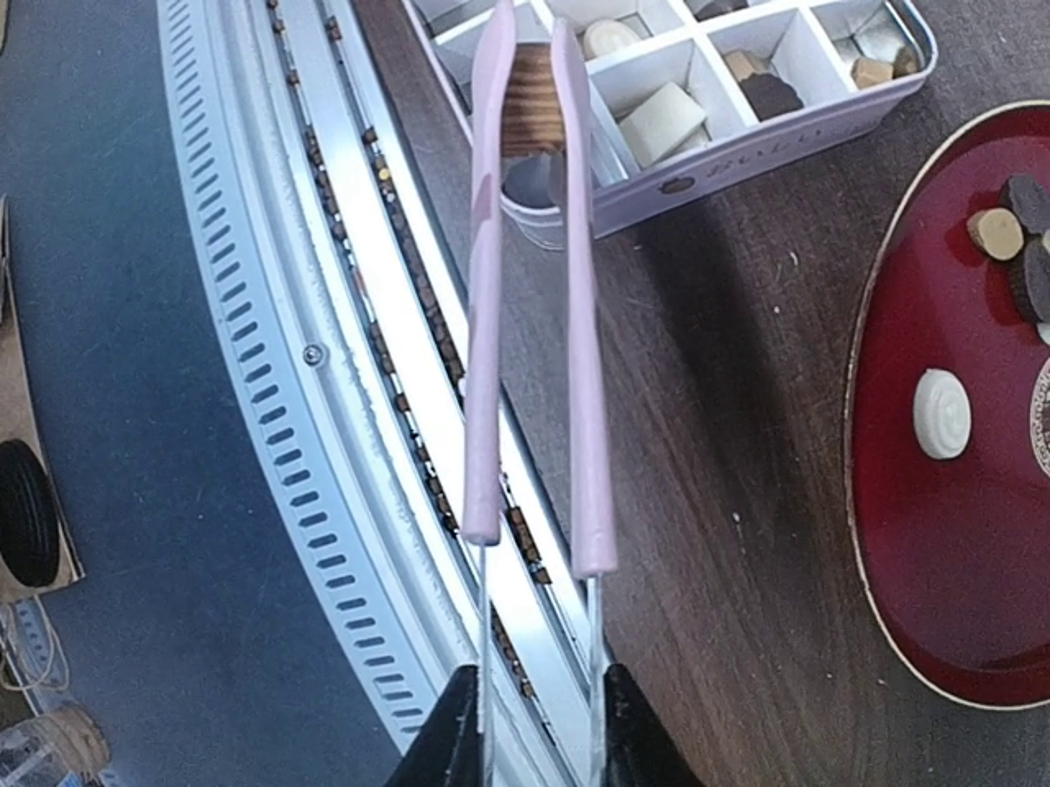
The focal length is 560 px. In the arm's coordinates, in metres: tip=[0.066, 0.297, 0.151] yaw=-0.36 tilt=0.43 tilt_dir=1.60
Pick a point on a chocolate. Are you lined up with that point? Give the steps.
Chocolate: at (771, 97)
Where the gripper would land: (597, 511)
Error right in the picture ≈ 0.074 m
Error up in the picture ≈ 0.163 m
Picture right, in the arm's axes = (cos(yaw), sin(yaw)) = (cos(-0.36), sin(-0.36)) = (0.936, -0.352)
Picture up, in the arm's axes = (-sin(yaw), cos(yaw)) = (0.352, 0.936)
Move = error right × picture right + error up × picture up = 0.074 × (0.936, -0.352) + 0.163 × (0.352, 0.936) = (0.127, 0.127) m
Target = tip + move = (0.066, 0.297) + (0.127, 0.127) = (0.193, 0.424) m
Length of the move = √(0.127² + 0.127²) = 0.180 m
Lined up (within 0.02 m)? 0.180 ≥ 0.02, so no
